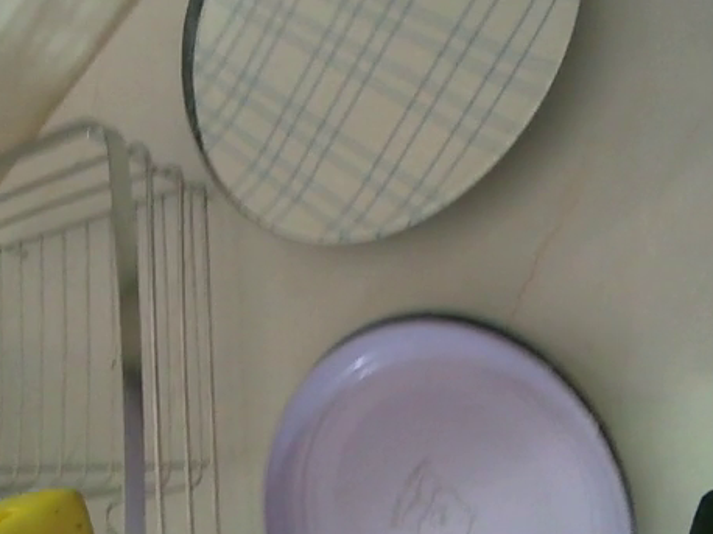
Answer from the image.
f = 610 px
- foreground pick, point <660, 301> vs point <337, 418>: point <660, 301>
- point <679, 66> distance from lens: 0.304 m
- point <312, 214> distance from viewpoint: 0.365 m
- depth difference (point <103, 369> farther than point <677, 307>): 0.199 m
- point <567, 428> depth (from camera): 0.281 m
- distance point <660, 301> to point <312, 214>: 0.196 m
